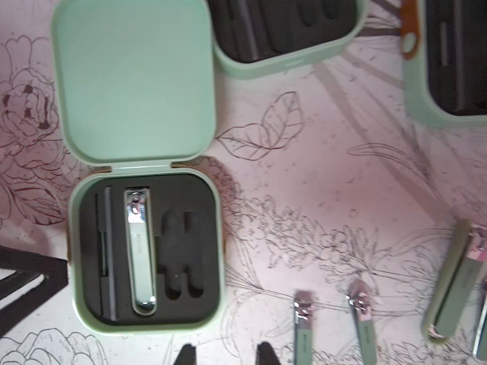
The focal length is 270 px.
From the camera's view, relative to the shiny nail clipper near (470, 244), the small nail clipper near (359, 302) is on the left.
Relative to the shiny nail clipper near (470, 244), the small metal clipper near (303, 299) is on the left in the image.
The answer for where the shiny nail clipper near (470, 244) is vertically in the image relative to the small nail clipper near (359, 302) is up.
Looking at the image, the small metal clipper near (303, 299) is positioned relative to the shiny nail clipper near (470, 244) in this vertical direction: down.
